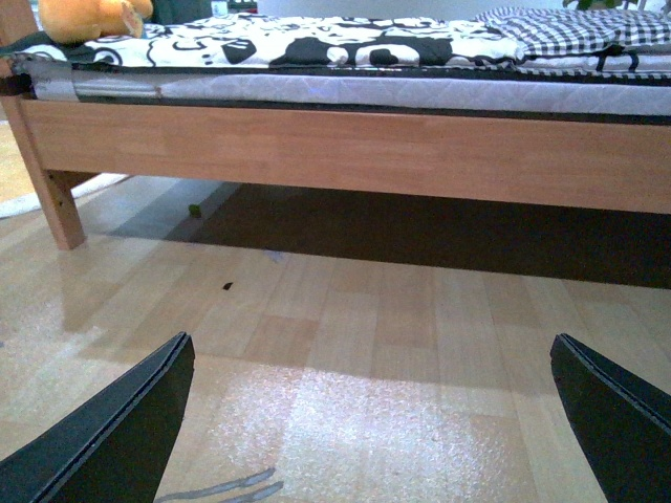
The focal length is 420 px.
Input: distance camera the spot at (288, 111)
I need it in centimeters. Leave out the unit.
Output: 88.0
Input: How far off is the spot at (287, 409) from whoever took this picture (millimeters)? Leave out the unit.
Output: 735
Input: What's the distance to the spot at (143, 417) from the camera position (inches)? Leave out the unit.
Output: 3.1
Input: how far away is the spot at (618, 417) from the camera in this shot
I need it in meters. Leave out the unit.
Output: 0.080
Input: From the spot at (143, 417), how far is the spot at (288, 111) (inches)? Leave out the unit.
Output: 34.3
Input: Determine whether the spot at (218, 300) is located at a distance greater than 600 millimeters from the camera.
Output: Yep
